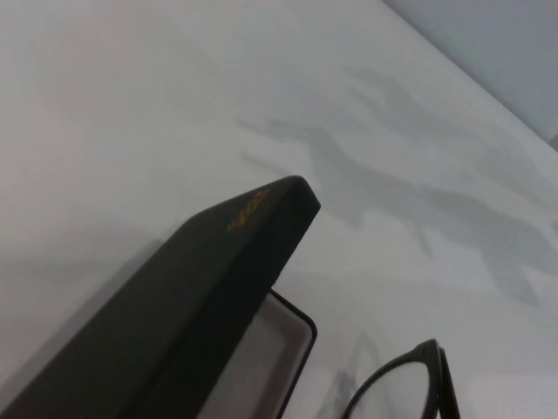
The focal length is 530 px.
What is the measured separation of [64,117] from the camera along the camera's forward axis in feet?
0.913

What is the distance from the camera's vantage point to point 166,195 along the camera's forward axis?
28.0 cm

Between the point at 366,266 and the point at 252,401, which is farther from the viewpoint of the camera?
the point at 366,266

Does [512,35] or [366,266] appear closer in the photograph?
[366,266]

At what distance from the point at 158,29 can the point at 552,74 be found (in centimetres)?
48.3

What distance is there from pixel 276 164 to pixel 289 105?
0.077 metres

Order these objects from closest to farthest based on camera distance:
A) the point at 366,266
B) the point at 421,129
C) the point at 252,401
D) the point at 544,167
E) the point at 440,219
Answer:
the point at 252,401 < the point at 366,266 < the point at 440,219 < the point at 421,129 < the point at 544,167

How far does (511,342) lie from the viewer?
1.170 ft

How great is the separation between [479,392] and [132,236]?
0.214m

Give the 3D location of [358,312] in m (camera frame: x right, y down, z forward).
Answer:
(0.048, 0.056, 0.299)

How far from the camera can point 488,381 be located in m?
0.319

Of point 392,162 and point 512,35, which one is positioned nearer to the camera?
point 392,162

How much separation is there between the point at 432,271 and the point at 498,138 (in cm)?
29.9

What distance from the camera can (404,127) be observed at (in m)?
0.487

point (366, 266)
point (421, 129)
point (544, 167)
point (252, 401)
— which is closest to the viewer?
point (252, 401)

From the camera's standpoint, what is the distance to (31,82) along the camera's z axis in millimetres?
282

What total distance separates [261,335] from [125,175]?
0.350 ft

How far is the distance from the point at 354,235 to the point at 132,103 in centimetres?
15.9

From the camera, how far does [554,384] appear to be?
351mm

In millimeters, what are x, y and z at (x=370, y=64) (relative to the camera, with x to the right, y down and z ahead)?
(99, -150, 542)

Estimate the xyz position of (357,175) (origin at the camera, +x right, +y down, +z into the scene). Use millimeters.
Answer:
(63, -27, 393)

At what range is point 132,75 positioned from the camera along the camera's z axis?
1.079 feet

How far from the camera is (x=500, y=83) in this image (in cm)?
66.5
